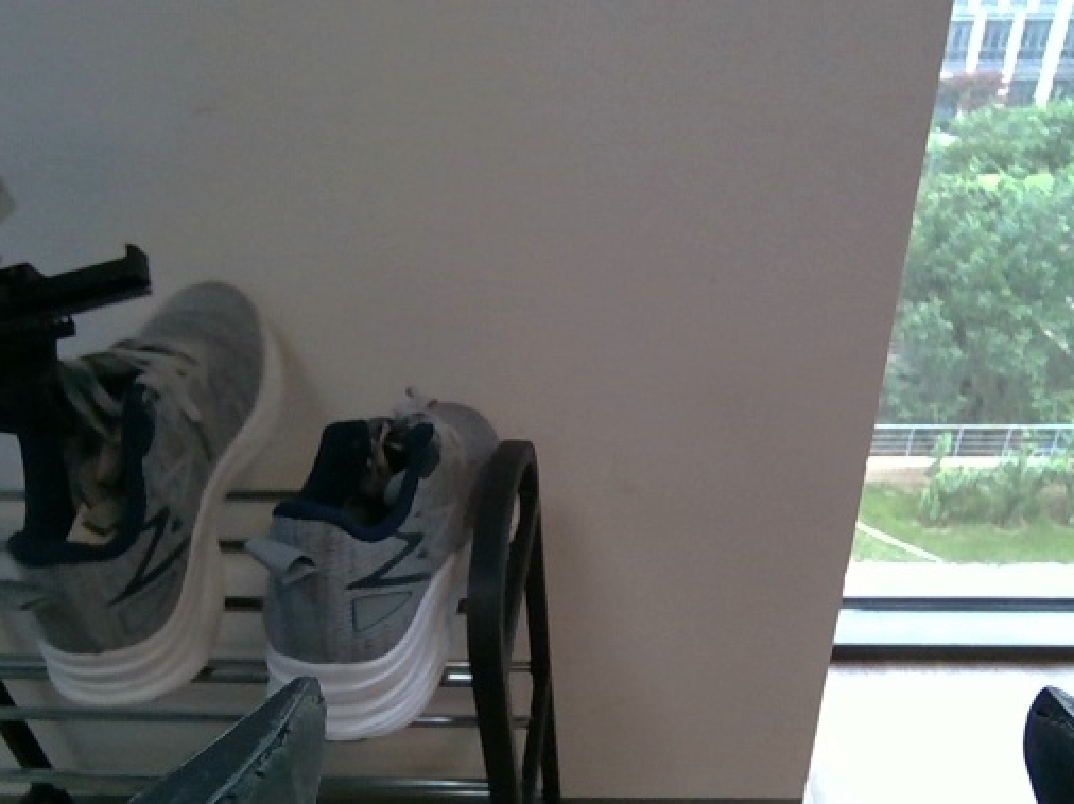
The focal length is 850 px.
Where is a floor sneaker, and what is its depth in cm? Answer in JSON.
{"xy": [113, 550], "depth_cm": 37.7}
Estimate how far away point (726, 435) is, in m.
0.573
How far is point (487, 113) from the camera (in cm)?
46.0
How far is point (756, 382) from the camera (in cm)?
55.1
